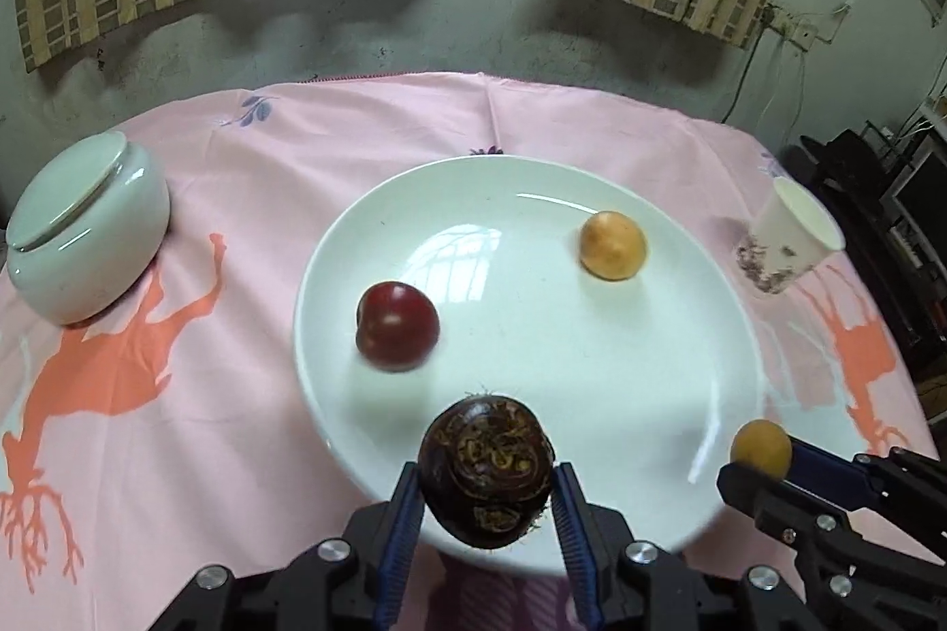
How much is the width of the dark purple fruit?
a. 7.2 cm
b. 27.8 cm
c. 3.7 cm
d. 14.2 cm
c. 3.7 cm
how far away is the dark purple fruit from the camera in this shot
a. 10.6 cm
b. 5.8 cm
a. 10.6 cm
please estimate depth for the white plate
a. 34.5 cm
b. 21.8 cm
b. 21.8 cm
